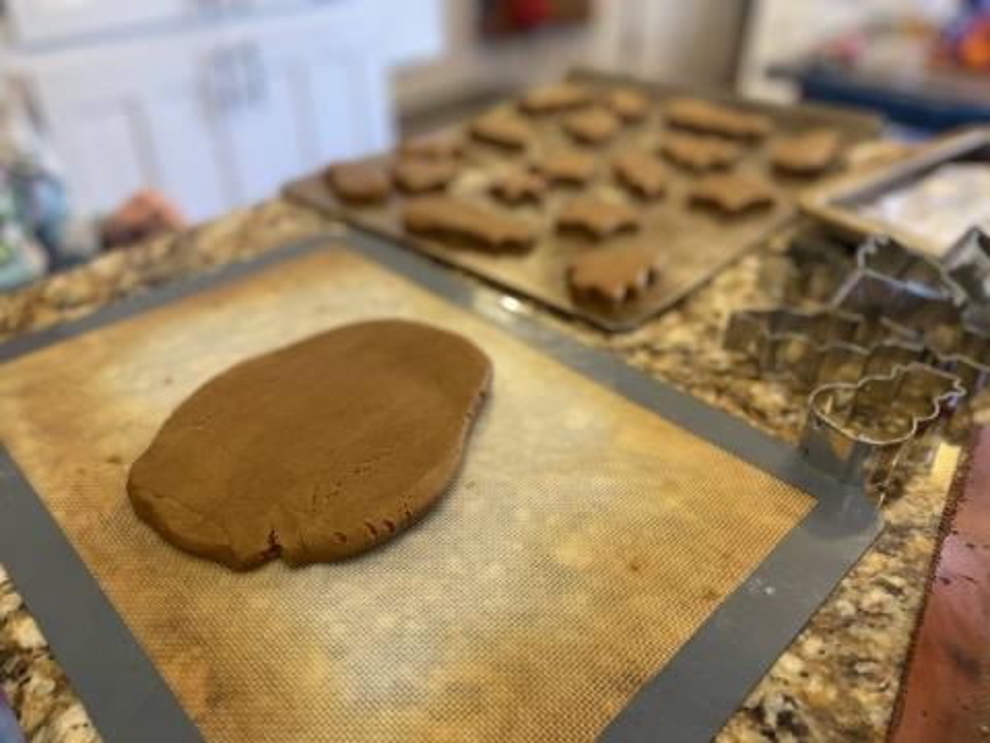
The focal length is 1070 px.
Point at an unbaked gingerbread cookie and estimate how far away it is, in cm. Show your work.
Location: (469, 223)
Edge pixels: (405, 209), (535, 238)
Size in pixels = √((535 - 405)² + (238 - 209)²) = 133 px
True size ≈ 9.3 cm
Depth = focal length · true size / size in pixels = 1070 · 9.3 / 133 = 74.8 cm
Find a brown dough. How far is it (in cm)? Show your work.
Location: (314, 444)
Edge pixels: (141, 514), (487, 374)
Size in pixels = √((487 - 141)² + (514 - 374)²) = 373 px
True size ≈ 19.5 cm
Depth = focal length · true size / size in pixels = 1070 · 19.5 / 373 = 55.9 cm
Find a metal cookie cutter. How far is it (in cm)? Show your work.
Location: (819, 345)
Edge pixels: (724, 337), (927, 351)
Size in pixels = √((927 - 724)² + (351 - 337)²) = 203 px
True size ≈ 11.6 cm
Depth = focal length · true size / size in pixels = 1070 · 11.6 / 203 = 61.1 cm
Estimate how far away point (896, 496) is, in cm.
54.0
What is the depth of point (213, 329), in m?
0.660
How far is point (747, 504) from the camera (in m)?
0.537
